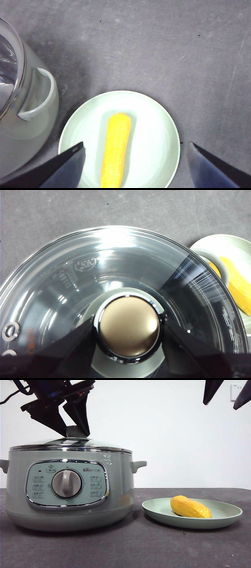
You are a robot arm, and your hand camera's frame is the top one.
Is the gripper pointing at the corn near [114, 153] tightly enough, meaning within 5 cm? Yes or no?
No
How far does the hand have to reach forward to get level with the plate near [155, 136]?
20.5 cm
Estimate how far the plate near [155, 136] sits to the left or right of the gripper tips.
3.6 cm to the right
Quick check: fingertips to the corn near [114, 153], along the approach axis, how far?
15.5 cm
